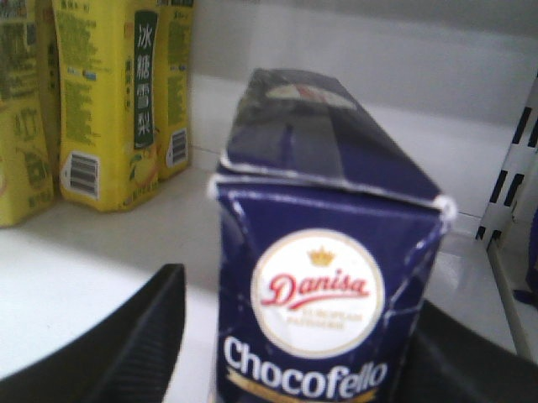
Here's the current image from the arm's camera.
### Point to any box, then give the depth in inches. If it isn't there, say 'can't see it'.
<126, 109>, 11.1 inches

